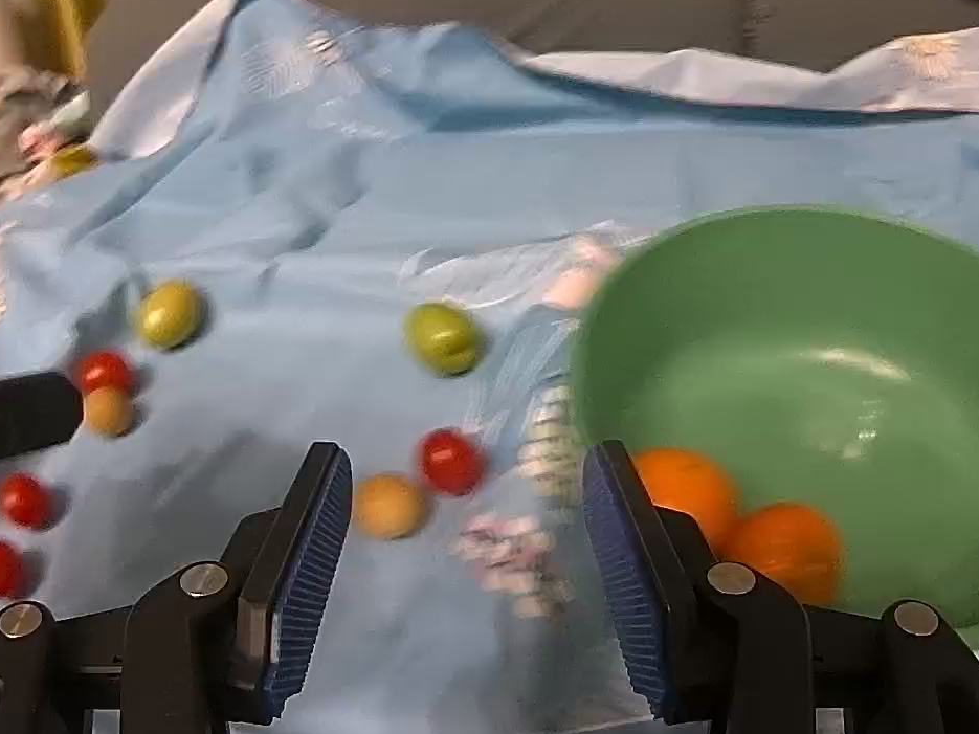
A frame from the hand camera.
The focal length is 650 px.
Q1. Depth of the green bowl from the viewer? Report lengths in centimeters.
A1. 26.0 cm.

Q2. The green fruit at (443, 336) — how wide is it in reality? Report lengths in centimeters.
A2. 4.1 cm.

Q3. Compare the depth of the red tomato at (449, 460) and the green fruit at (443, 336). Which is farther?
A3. The green fruit.

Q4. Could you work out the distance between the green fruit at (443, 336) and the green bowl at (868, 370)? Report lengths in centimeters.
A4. 20.6 cm.

